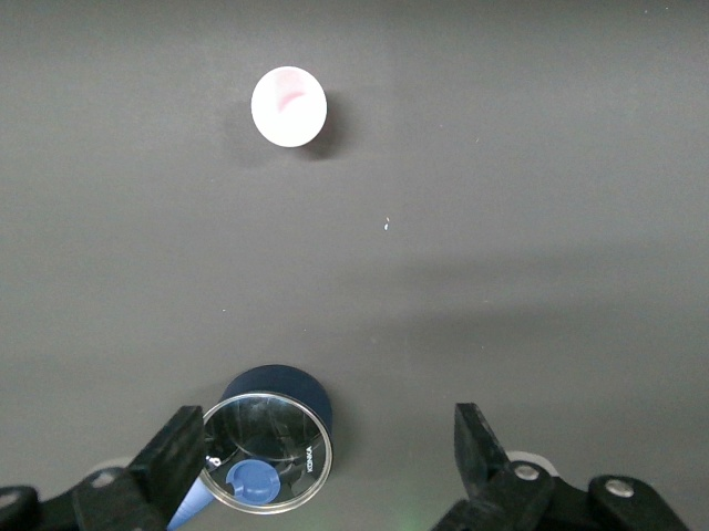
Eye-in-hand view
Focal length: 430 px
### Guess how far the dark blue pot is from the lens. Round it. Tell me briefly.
53cm, roughly.

